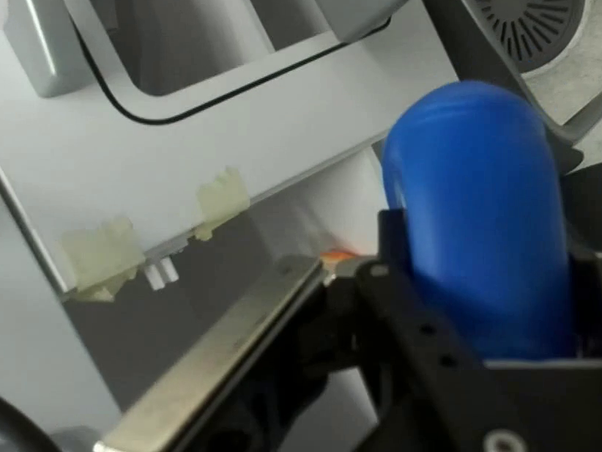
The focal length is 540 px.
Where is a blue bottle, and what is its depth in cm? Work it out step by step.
Pixel: (484, 214)
Endpoints: (406, 234), (562, 213)
Size in pixels = √((562 − 406)² + (234 − 213)²) = 157 px
Physical size ≈ 4.1 cm
Depth = focal length × physical size ÷ size in pixels = 540 × 4.1 ÷ 157 = 14.1 cm
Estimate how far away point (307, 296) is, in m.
0.119
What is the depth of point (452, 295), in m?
0.129
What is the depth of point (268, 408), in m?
0.105
